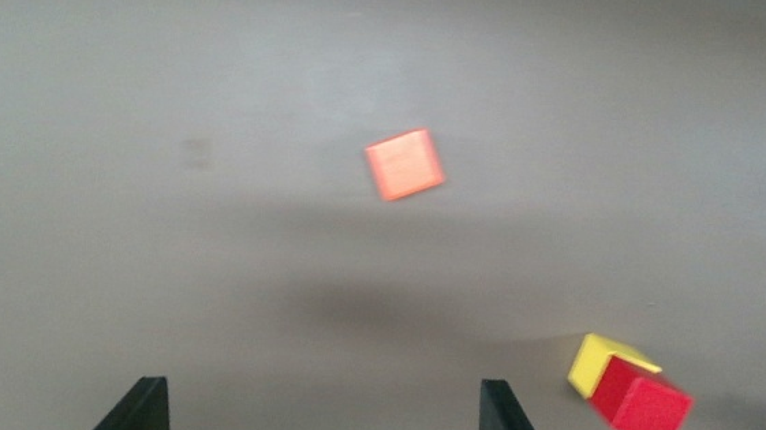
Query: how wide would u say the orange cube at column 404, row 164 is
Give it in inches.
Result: 2.3 in
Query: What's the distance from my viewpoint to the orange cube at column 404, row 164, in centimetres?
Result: It's roughly 44.7 cm from the lens.
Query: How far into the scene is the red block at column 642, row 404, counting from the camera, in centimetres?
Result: Looks like 41.8 cm.
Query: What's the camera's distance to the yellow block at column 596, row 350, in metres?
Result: It's 0.488 m away.
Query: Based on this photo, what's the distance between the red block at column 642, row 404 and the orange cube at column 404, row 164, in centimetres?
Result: They're about 27.0 cm apart.
